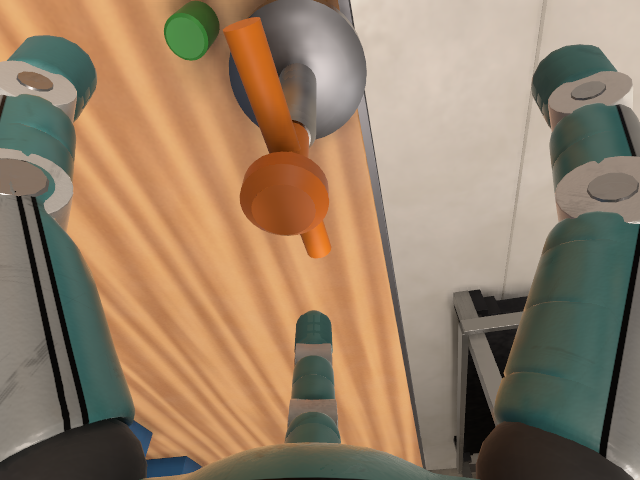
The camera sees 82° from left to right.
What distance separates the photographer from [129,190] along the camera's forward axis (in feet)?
1.20

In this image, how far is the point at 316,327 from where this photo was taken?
0.579 ft

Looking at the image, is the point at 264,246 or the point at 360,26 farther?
the point at 360,26

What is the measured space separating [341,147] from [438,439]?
11.216 ft

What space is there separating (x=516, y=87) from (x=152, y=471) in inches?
56.92

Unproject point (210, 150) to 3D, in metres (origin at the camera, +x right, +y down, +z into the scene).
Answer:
(-0.100, -0.082, 0.336)

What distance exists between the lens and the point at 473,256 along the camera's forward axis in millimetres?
1613

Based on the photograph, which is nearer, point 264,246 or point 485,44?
point 264,246

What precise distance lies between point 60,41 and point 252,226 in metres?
0.30

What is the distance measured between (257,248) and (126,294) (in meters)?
0.20

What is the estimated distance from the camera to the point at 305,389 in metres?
0.14

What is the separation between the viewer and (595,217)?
6.3 centimetres

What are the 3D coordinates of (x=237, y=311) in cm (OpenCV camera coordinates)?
(-11.2, 9.7, 50.1)

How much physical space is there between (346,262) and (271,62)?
304 mm

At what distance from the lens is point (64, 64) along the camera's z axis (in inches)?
3.65

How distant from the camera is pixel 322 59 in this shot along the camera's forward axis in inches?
10.43

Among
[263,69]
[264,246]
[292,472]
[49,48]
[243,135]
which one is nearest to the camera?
[292,472]

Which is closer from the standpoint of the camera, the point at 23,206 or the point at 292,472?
the point at 292,472

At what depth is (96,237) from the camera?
408 mm

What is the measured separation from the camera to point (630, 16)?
0.99m

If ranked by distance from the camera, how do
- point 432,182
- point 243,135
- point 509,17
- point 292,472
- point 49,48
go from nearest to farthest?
point 292,472 < point 49,48 < point 243,135 < point 509,17 < point 432,182

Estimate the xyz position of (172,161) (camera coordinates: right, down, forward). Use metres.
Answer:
(-0.138, -0.073, 0.344)

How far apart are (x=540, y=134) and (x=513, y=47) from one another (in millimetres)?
323
